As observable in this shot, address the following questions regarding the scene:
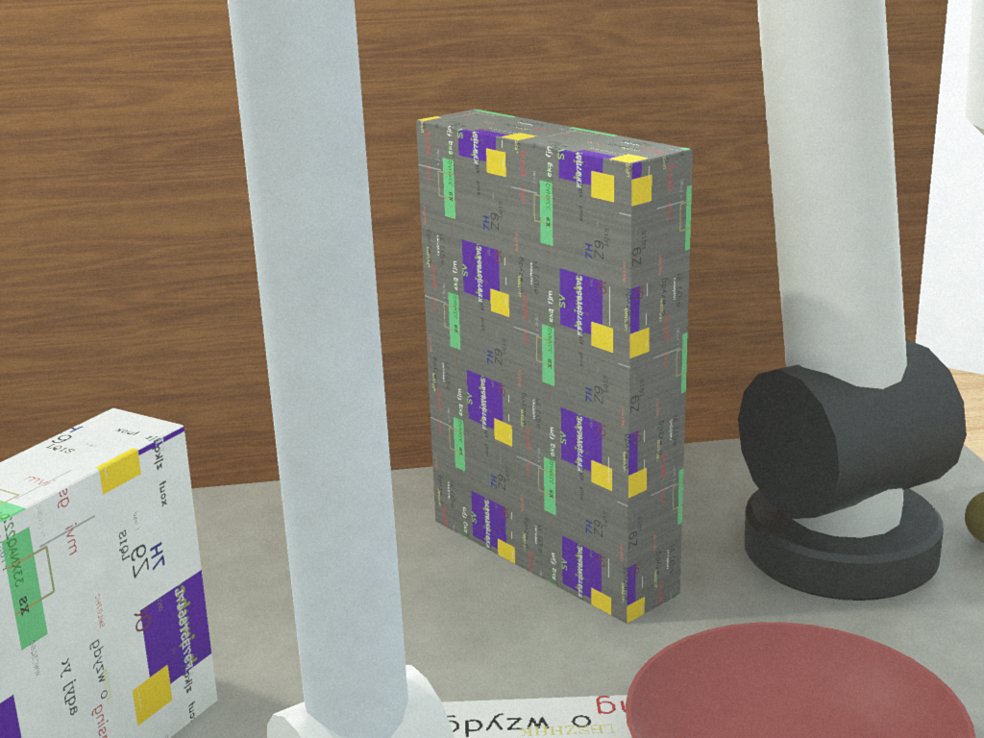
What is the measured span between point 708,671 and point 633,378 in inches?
7.18

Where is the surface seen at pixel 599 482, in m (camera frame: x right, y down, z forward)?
(0.070, 0.074, 0.866)

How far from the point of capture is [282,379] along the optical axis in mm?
492

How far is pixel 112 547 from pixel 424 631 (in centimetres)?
24.4

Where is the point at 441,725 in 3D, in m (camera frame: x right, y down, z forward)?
(-0.021, 0.150, 0.559)

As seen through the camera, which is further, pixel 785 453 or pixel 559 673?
pixel 785 453

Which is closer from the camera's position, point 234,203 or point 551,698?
point 551,698

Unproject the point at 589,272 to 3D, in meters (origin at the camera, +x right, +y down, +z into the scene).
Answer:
(0.060, -0.060, 0.820)

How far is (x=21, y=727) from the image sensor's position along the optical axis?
679 mm

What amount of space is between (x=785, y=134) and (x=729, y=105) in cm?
26.6

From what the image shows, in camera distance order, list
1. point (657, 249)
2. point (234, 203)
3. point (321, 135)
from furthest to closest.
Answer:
1. point (234, 203)
2. point (657, 249)
3. point (321, 135)

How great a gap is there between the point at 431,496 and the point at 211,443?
221 mm

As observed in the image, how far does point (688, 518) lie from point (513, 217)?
0.979 feet

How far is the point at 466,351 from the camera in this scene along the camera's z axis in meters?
0.94

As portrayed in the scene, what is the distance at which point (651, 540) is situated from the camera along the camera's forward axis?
877 mm

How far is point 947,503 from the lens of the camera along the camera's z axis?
40.58 inches

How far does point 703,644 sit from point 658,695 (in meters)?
0.05

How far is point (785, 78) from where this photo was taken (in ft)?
2.81

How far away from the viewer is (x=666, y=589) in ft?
2.96

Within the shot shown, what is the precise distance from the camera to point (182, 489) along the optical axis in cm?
75.5

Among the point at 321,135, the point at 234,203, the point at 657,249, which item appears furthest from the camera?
the point at 234,203

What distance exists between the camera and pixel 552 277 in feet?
2.78

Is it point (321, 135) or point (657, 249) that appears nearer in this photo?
point (321, 135)
